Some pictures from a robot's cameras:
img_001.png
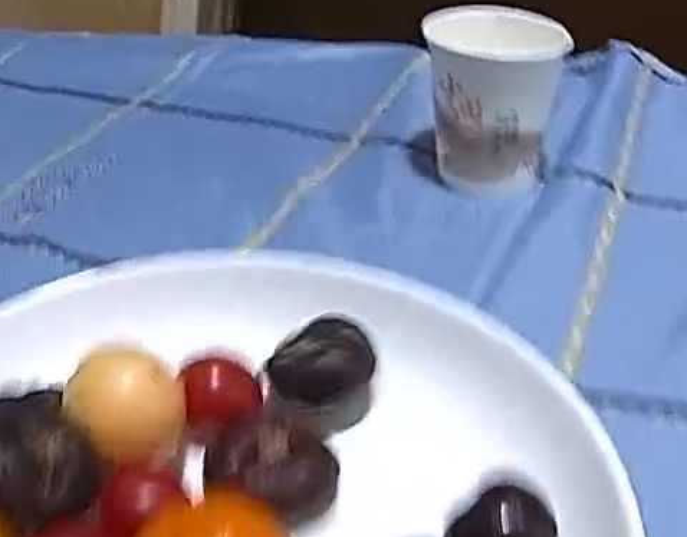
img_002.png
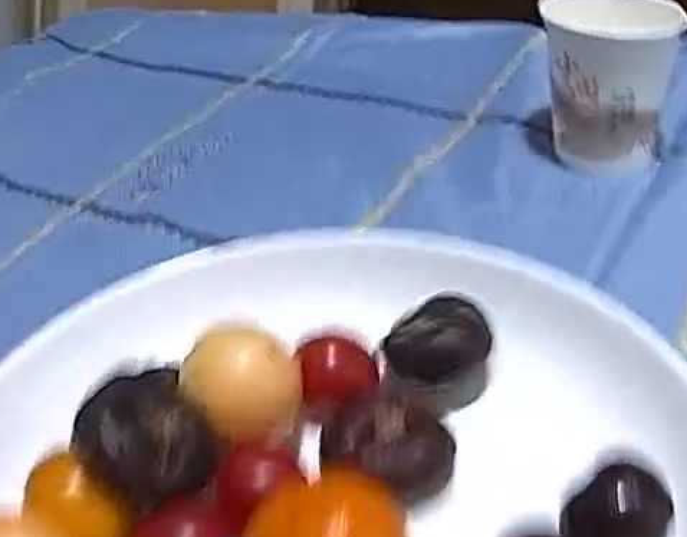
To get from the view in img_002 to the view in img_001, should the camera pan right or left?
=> right
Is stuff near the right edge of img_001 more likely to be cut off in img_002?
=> yes
